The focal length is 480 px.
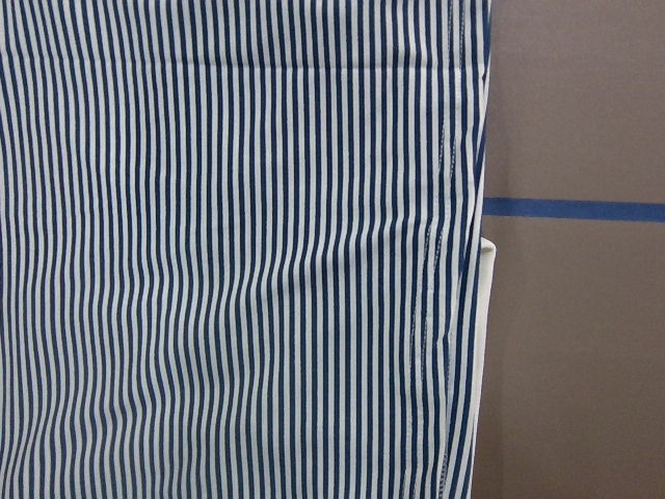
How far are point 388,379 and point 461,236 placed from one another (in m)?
0.091

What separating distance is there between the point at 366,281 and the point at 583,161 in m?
0.133

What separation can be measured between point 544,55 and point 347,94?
0.107m

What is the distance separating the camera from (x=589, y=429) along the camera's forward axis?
266mm

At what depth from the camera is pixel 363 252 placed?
0.889ft

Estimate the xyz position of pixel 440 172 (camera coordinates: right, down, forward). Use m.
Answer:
(0.058, -0.042, 0.265)

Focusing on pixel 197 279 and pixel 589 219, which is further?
pixel 197 279

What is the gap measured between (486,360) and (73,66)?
29.3 cm

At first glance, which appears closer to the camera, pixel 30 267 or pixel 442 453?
pixel 442 453

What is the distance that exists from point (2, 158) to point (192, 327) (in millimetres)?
156

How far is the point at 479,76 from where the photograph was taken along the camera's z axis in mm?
259

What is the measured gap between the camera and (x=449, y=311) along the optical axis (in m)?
0.268

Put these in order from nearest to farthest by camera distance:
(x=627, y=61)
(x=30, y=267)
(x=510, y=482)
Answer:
(x=627, y=61)
(x=510, y=482)
(x=30, y=267)

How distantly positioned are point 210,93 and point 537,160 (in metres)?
0.186

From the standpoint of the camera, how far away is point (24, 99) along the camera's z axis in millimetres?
285

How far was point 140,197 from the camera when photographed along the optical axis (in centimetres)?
28.5

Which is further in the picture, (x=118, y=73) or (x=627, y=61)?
(x=118, y=73)

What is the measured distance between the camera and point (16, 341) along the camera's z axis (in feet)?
0.992

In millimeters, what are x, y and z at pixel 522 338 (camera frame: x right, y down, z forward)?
(104, 50, 267)

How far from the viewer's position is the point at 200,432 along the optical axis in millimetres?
290

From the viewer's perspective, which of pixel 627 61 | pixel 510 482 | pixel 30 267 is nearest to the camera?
pixel 627 61

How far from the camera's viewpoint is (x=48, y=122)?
28.6 cm

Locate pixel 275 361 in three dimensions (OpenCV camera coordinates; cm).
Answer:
(-3.4, 6.6, 28.1)
